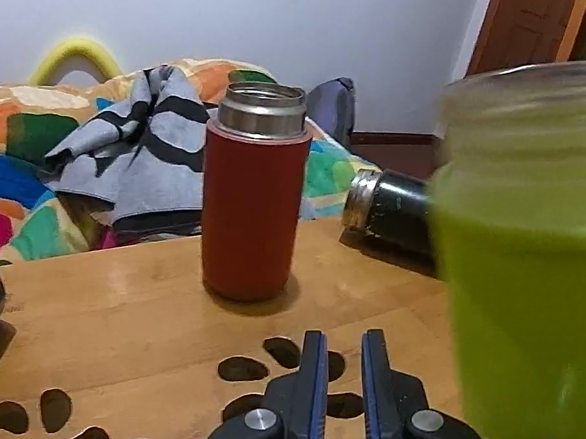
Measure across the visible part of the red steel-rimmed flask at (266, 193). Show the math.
Physical size ≈ 5.8 cm
Edges: (203, 184), (302, 199)
Size in the image = √((302 − 203)² + (199 − 184)²) = 100 px
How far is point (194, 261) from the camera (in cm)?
27.2
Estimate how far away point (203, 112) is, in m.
0.52
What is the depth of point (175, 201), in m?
0.38
